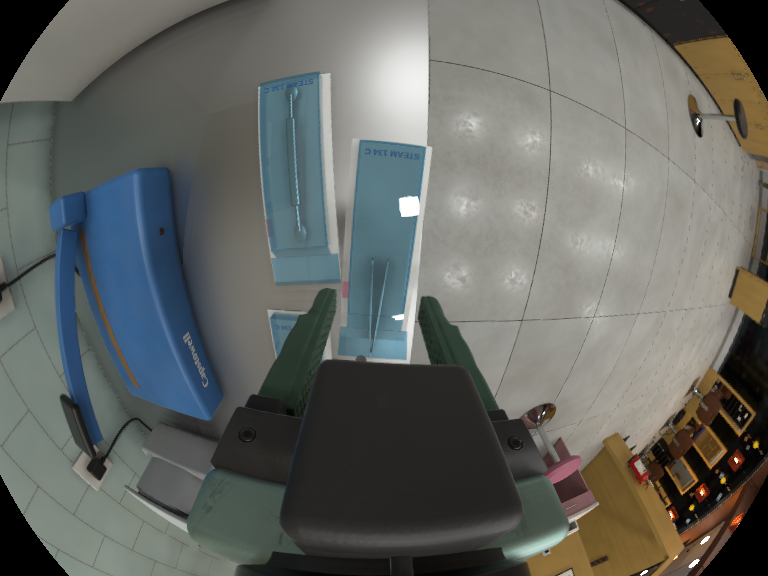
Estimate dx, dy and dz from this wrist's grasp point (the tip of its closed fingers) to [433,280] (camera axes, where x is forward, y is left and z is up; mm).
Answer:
(974, -227, 44)

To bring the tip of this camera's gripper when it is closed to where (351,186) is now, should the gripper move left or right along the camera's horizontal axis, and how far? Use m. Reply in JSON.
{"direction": "left", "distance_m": 0.021}

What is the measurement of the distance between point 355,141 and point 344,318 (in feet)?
0.486

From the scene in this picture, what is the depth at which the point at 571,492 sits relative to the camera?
138.0cm

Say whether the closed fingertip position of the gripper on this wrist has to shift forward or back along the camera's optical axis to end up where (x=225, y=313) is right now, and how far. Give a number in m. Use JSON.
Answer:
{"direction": "forward", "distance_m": 0.056}

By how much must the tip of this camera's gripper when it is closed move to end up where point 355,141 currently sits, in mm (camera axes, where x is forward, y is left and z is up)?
(1, 17, 119)

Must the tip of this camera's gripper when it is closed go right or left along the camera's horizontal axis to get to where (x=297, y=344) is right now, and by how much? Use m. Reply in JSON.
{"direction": "left", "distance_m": 0.032}

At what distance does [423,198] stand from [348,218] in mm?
60

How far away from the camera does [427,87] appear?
6.02 inches

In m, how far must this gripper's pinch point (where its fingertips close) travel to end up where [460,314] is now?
1.120

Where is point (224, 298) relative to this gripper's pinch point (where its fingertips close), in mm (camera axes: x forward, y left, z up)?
(50, 152, 0)

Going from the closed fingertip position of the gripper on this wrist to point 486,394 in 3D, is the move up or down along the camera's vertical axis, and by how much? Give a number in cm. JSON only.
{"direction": "down", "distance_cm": 2.9}

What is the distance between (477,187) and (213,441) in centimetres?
116.9

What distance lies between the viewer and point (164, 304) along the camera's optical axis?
6.84 inches

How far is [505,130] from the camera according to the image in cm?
87.6

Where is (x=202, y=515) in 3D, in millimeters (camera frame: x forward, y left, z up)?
(26, 34, -43)

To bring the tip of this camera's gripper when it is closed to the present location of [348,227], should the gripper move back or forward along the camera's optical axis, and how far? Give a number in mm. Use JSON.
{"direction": "forward", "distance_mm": 27}

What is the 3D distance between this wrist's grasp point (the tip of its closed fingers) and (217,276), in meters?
0.161

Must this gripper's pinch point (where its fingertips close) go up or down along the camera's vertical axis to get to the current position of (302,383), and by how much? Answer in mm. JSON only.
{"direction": "down", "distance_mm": 23}

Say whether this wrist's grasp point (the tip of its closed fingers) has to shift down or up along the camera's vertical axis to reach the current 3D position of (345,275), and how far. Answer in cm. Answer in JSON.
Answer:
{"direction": "up", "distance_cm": 2.1}
